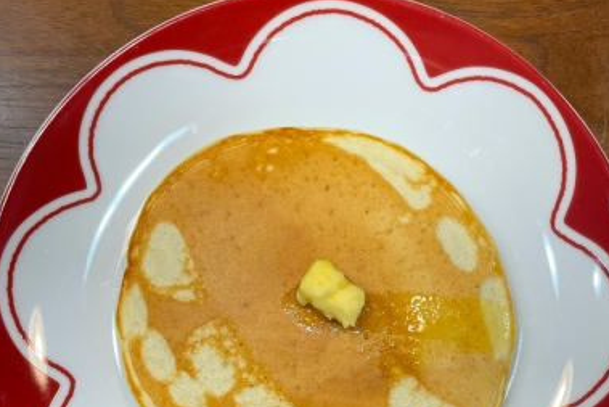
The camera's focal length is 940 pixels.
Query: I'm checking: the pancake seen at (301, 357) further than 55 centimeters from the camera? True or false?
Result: False
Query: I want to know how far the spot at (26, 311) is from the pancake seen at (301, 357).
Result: About 9.6 centimeters
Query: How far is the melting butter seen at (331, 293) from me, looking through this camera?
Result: About 32.0 centimeters
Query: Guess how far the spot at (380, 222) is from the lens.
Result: About 34.0 centimeters
